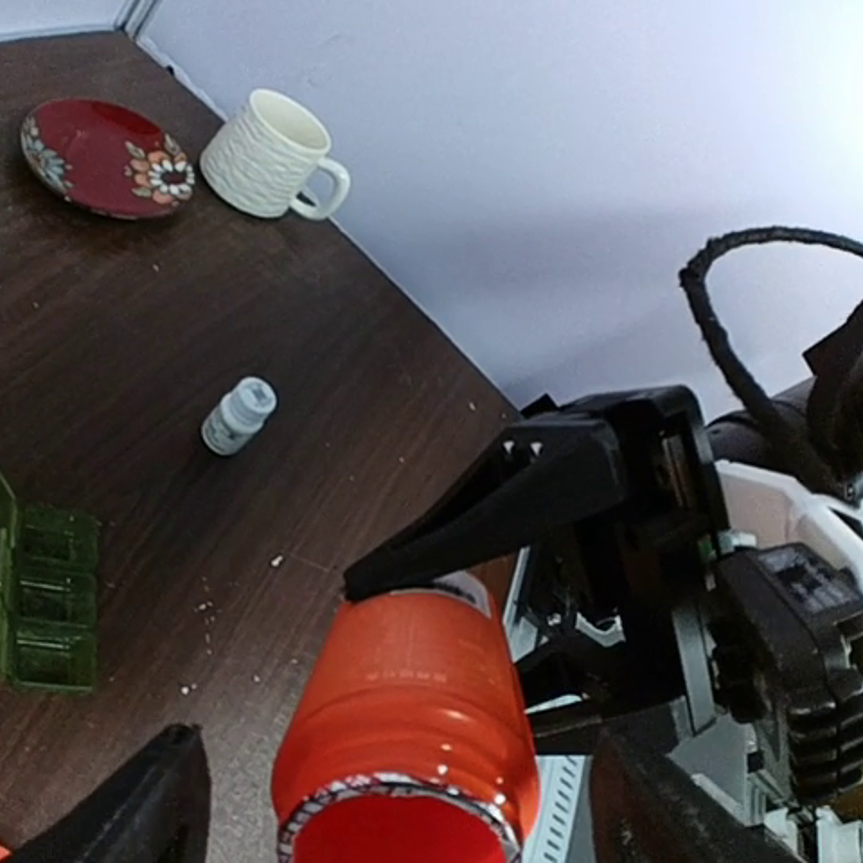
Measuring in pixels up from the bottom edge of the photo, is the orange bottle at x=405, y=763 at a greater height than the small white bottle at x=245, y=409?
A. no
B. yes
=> A
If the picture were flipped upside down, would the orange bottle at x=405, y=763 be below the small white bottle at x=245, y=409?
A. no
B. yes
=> A
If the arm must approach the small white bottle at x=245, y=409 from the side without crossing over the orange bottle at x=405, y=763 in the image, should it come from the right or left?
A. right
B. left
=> B
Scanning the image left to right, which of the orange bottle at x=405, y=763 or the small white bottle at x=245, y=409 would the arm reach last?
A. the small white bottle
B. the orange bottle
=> B
